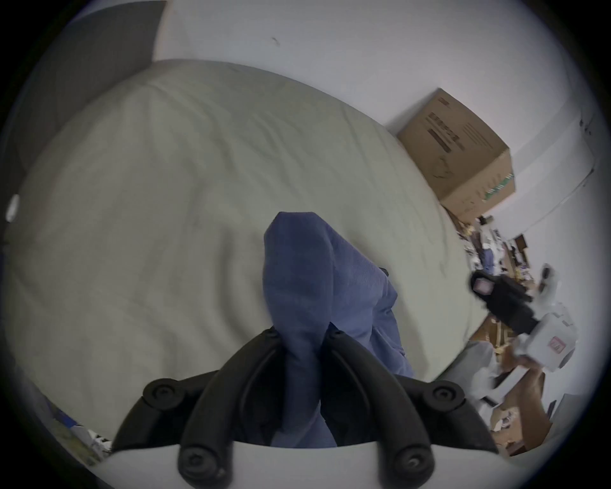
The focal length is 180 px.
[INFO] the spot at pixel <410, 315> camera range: 288mm
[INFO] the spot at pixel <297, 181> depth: 295mm
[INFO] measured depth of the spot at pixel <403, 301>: 294mm
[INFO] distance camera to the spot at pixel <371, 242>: 317mm
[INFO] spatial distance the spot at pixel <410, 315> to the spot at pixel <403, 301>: 33mm
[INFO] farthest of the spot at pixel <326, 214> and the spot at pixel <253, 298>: the spot at pixel <326, 214>
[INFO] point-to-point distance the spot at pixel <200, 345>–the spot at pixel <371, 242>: 302mm
